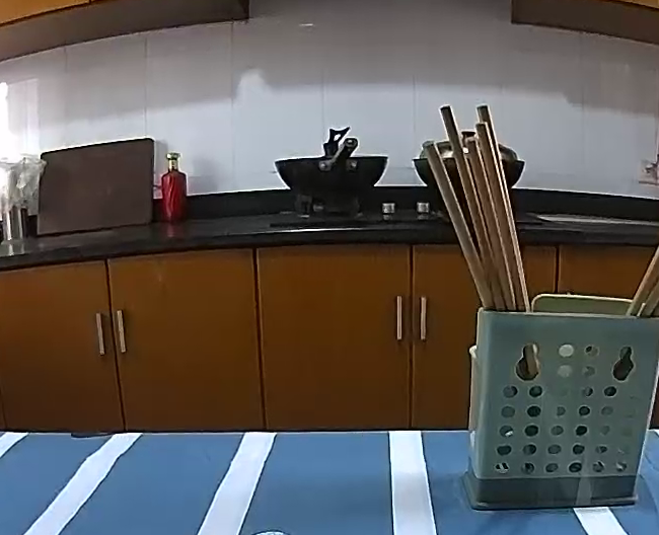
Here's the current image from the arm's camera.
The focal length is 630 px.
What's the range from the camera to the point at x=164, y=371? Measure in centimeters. The point at x=164, y=371 sits about 157.6 cm away.
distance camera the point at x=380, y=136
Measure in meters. I'd estimate 2.094 m.
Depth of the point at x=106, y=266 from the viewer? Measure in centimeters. Roughly 154.8 cm.
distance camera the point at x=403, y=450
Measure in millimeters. Estimated at 522 mm.
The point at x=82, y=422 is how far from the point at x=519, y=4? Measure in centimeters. approx 190.2 cm
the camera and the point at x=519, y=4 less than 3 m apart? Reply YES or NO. YES
